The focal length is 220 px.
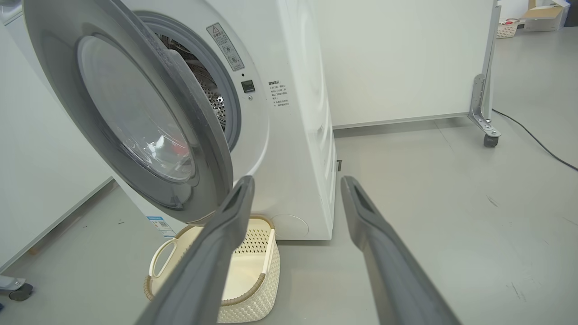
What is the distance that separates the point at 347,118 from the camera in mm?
906

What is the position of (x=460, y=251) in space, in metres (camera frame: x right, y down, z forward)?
(0.358, 0.183, 0.444)

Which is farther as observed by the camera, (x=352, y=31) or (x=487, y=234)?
(x=352, y=31)

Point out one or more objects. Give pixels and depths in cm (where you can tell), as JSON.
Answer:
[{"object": "door", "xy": [149, 131], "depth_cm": 49.1}, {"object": "black cable", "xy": [537, 140]}]

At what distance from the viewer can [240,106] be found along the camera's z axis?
1.258 ft

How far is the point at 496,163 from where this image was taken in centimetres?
61.5

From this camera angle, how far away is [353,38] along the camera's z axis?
0.74 metres

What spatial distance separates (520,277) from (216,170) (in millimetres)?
551

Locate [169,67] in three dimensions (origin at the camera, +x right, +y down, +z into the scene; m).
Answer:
(-0.114, -0.092, 0.214)

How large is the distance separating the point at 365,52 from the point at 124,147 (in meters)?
0.77

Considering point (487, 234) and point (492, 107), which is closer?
point (487, 234)

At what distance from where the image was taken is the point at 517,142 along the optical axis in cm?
65.9

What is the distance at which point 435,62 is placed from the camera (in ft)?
2.41

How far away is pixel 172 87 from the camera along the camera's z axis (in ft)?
0.73

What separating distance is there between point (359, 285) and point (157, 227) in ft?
1.89

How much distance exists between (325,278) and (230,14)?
50.7cm

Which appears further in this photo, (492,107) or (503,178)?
(492,107)

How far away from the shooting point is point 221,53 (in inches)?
13.23
